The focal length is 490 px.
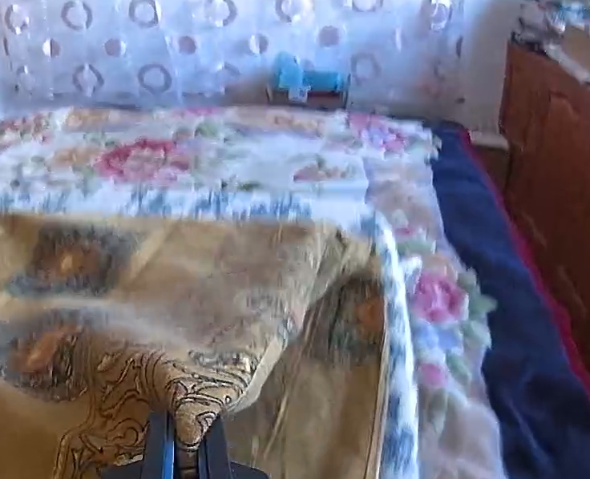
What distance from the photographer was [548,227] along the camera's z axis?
1640mm

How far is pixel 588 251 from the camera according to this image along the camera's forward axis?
53.59 inches

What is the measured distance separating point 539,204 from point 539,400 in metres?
1.28

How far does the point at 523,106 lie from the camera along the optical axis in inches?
72.72

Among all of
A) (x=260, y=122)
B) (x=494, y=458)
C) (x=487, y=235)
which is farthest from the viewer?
(x=260, y=122)

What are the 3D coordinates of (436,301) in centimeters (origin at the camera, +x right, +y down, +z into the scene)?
(22.9, 9.3, 78.1)

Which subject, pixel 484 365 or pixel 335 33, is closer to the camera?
pixel 484 365

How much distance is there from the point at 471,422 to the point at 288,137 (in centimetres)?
92.7

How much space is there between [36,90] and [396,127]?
1.69 metres

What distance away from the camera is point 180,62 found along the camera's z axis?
2044 millimetres

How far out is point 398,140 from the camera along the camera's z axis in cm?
135.9

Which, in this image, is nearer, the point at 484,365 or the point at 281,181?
the point at 484,365

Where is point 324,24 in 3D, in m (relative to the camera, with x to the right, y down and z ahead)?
(0.155, -0.889, 1.955)

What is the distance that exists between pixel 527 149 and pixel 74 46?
195.1 cm

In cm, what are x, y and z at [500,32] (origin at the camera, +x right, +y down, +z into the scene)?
(92.1, -89.8, 191.3)

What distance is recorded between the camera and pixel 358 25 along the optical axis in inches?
76.29

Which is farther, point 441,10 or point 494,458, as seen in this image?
point 441,10

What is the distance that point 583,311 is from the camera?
1362 mm

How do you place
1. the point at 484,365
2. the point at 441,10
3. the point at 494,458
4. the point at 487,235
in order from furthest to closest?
the point at 441,10, the point at 487,235, the point at 484,365, the point at 494,458

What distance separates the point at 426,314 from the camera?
754 mm

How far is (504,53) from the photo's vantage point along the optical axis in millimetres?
1964

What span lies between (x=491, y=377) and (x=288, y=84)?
5.112 feet

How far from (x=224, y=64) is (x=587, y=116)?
1.44 metres
